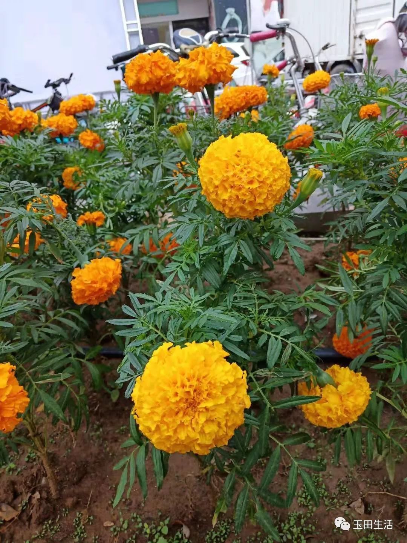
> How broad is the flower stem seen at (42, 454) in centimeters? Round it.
~1 cm
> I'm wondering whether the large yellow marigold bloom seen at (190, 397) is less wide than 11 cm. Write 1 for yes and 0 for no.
1
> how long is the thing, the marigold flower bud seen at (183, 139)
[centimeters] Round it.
~4 cm
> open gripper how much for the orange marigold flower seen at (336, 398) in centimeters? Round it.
~7 cm
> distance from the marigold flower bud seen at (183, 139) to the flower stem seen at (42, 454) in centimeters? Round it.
~38 cm
